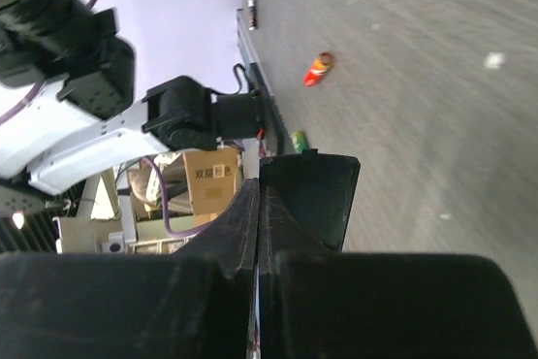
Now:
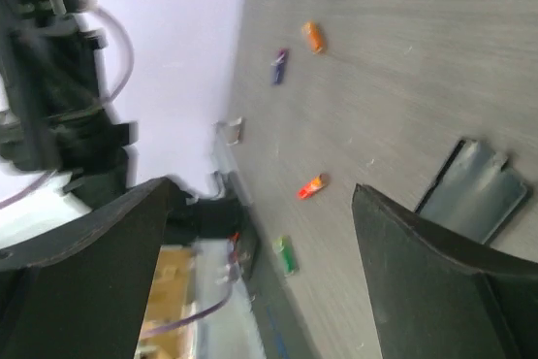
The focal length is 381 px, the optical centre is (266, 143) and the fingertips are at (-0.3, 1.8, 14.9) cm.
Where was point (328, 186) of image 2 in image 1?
[332, 69]
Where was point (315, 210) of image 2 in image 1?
[323, 98]
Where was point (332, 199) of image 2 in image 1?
[337, 84]
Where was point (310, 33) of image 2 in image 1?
out of view
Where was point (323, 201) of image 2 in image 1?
[329, 87]
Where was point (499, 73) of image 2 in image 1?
out of view
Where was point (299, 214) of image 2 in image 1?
[309, 105]
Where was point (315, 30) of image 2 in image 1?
out of view
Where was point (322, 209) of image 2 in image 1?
[329, 97]
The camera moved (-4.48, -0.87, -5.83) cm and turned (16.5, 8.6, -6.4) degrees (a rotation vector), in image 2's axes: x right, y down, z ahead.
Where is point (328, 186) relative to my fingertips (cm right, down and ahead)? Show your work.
Match in image 1: (332, 69)
Lens distortion: small
Without the rotation = (332, 69) rotated by (-16.5, -8.6, 6.4) degrees = (275, 184)
Shift in x = 275 - 328 = -53 px
Pixels from centre = 275 - 266 = 9 px
Depth = (focal length * move right - pixels from centre * move ahead) / shift = (381 * (-4.48) - 9 * (-5.83)) / (-53) = (-1706.88 - (-52.47)) / (-53) = -1654.41 / (-53) = 31.2 cm
Right of the camera = (x - centre x) * depth / focal length = (328 - 266) * 31.2 / 381 = 5.1 cm
Down from the camera = (y - centre y) * depth / focal length = (186 - 143) * 31.2 / 381 = 3.5 cm
Offset = (right, down, depth) - fingertips = (5.1, 3.5, 31.2) - (-0.3, 1.8, 14.9) = (5.4, 1.7, 16.3) cm
Would closing now pinch that exact spot? no
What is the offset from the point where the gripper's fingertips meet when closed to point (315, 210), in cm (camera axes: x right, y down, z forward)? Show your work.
Match in image 1: (323, 98)
Lens distortion: small
Without the rotation = (323, 98) rotated by (-16.5, -8.6, 6.4) degrees = (264, 212)
Shift in x = 264 - 315 = -51 px
Pixels from centre = 264 - 266 = -2 px
Depth = (focal length * move right - pixels from centre * move ahead) / shift = (381 * (-4.48) - (-2) * (-5.83)) / (-51) = (-1706.88 - 11.66) / (-51) = -1718.54 / (-51) = 33.7 cm
Right of the camera = (x - centre x) * depth / focal length = (315 - 266) * 33.7 / 381 = 4.3 cm
Down from the camera = (y - centre y) * depth / focal length = (210 - 143) * 33.7 / 381 = 5.9 cm
Offset = (right, down, depth) - fingertips = (4.3, 5.9, 33.7) - (-0.3, 1.8, 14.9) = (4.6, 4.1, 18.8) cm
Would closing now pinch that exact spot? no
